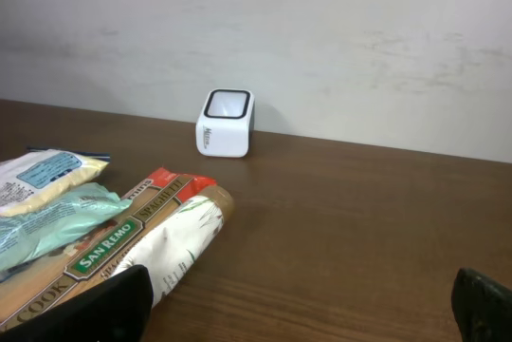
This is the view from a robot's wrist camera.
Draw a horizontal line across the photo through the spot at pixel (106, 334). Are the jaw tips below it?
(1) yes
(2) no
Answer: (2)
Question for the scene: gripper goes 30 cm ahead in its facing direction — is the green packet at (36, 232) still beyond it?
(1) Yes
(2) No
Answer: (2)
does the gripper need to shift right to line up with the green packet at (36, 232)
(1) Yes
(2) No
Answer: (2)
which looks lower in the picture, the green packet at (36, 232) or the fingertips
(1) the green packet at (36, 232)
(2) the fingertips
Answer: (2)
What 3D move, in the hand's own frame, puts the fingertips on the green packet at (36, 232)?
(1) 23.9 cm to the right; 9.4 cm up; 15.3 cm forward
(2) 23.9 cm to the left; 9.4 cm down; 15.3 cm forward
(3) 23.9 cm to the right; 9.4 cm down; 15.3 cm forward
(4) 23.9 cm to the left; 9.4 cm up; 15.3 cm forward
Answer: (2)
